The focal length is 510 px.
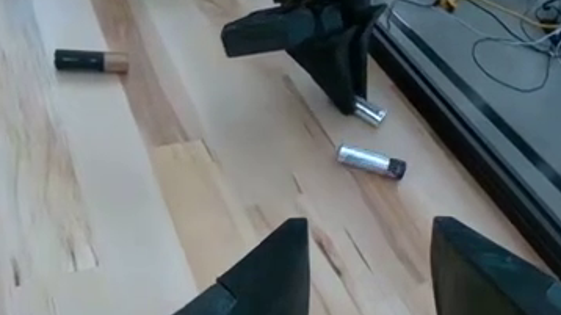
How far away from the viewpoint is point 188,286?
0.274 metres

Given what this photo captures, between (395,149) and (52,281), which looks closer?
(52,281)

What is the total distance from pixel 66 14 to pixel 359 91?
0.243 meters

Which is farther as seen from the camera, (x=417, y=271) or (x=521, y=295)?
(x=417, y=271)

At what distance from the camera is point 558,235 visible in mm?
335

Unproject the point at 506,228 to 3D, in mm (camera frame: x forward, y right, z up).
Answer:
(350, 162, -50)

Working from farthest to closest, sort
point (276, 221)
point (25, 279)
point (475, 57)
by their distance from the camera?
point (475, 57) → point (276, 221) → point (25, 279)

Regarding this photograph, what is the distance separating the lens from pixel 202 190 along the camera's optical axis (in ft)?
1.052

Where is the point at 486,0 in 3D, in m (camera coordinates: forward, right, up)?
(2.751, 1.161, 0.881)

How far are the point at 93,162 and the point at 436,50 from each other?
6.992ft

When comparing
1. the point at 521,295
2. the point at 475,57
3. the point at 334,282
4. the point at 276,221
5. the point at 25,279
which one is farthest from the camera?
the point at 475,57

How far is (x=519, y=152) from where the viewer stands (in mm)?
1828

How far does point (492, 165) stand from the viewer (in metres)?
0.374

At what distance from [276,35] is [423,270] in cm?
17.1

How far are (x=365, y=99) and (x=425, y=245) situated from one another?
13.6 centimetres

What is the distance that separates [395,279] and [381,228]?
3.8 centimetres

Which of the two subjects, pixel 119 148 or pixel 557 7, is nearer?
pixel 119 148

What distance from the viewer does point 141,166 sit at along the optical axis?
12.74 inches

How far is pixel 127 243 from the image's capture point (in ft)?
0.931

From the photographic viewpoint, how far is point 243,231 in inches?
11.99

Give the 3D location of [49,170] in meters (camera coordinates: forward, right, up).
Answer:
(0.308, -0.135, -0.007)

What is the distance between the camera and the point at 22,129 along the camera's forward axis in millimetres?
326

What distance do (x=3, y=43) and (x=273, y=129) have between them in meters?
0.204
